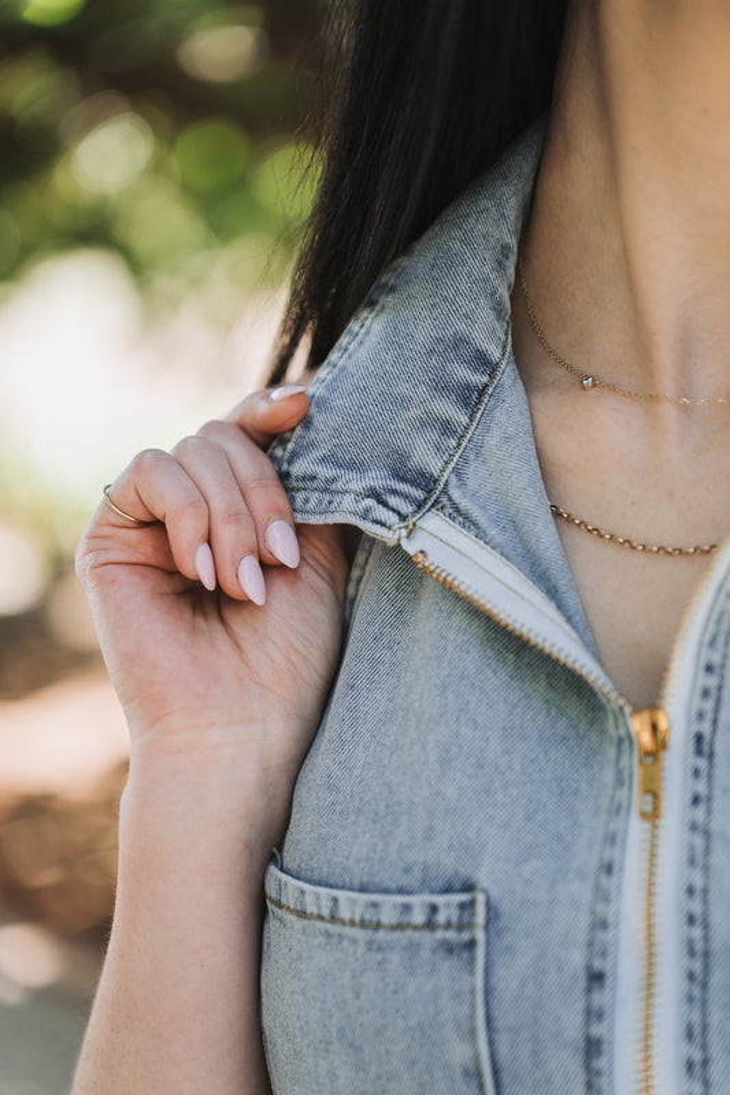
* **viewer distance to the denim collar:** 44.3 centimetres.
